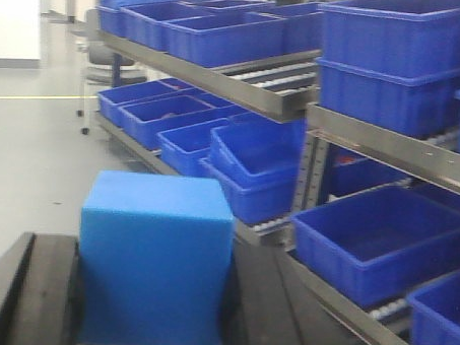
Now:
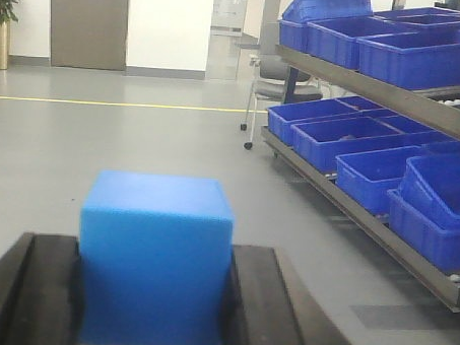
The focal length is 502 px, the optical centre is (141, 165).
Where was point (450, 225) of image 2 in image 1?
[248, 184]
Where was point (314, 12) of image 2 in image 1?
out of view
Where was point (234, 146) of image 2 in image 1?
[72, 133]
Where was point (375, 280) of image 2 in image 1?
hidden
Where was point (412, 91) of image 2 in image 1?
[210, 69]
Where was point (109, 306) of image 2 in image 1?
moved
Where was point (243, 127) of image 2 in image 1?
[79, 113]
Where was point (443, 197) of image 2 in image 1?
[245, 162]
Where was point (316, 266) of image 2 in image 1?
hidden
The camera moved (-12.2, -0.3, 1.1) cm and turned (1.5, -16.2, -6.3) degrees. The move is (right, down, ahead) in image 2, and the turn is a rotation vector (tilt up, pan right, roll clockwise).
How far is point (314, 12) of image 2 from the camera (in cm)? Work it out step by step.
Same point in image 1: out of view, so can't triangulate
Depth by eye ~ 269.2 cm
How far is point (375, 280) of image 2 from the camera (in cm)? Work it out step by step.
Same point in image 1: hidden, so can't triangulate
Depth by eye ~ 202.4 cm
